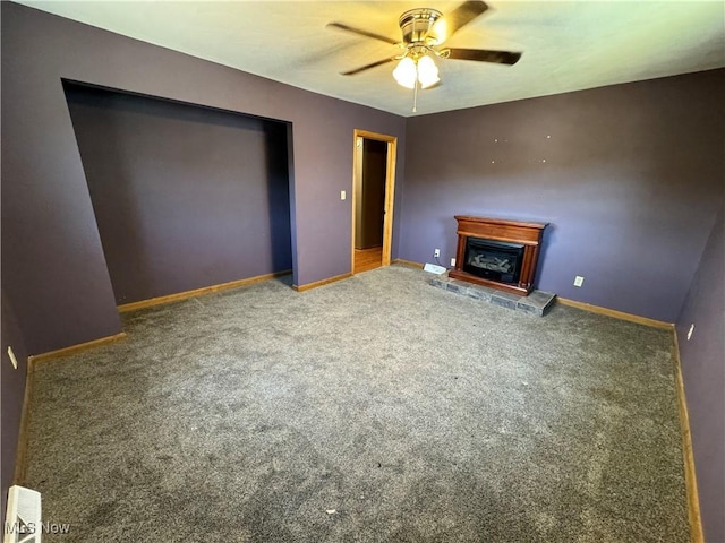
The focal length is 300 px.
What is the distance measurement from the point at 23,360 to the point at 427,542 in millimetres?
2732

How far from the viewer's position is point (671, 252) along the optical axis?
114 inches

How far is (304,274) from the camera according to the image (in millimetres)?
3855

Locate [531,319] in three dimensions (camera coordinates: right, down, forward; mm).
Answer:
(1773, 504, 3152)

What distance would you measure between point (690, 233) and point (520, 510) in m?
3.10

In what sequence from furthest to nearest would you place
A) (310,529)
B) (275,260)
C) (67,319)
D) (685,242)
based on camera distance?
1. (275,260)
2. (685,242)
3. (67,319)
4. (310,529)

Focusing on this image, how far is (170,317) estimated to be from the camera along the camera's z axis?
305 centimetres

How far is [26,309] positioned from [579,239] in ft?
16.6

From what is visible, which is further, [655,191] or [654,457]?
[655,191]

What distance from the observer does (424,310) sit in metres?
3.34

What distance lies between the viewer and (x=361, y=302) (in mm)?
3537

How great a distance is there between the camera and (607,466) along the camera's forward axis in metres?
1.53

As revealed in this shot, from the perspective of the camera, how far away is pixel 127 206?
3.02m

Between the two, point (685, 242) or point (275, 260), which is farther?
point (275, 260)

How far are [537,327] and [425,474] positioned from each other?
2.12 meters

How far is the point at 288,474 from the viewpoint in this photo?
1.48 meters

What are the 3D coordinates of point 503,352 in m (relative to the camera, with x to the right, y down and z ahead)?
(1.20, 0.69, 2.55)

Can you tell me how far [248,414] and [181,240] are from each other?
2.43 m

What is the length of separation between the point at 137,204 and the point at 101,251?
2.96 ft

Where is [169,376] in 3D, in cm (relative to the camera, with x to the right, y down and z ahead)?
(-139, 75, 216)

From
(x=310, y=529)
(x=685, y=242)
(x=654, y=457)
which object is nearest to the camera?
(x=310, y=529)

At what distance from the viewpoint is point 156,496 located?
136 centimetres

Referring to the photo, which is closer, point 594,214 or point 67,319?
point 67,319
